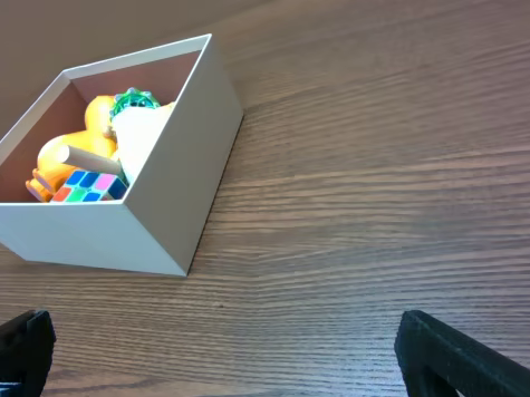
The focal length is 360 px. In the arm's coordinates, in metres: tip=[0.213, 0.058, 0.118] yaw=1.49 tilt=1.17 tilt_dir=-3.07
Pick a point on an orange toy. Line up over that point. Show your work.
Orange toy: at (93, 139)
Going straight down, the gripper lands: below the image
Error right in the image: about -0.158 m
Error up in the image: about 0.230 m
Image right, in the arm's axes = (cos(yaw), sin(yaw)) = (cos(1.49), sin(1.49)) = (0.081, 0.997)
Image up, in the arm's axes = (-sin(yaw), cos(yaw)) = (-0.997, 0.081)
Move = error right * image right + error up * image up = -0.158 * (0.081, 0.997) + 0.230 * (-0.997, 0.081) = (-0.242, -0.139) m
New position = tip + move = (0.213, 0.058) + (-0.242, -0.139) = (-0.029, -0.081) m
Distance to move = sqrt((-0.242)^2 + (-0.139)^2) = 0.279 m
Already lined up (within 0.02 m)? 0.279 >= 0.02, so no
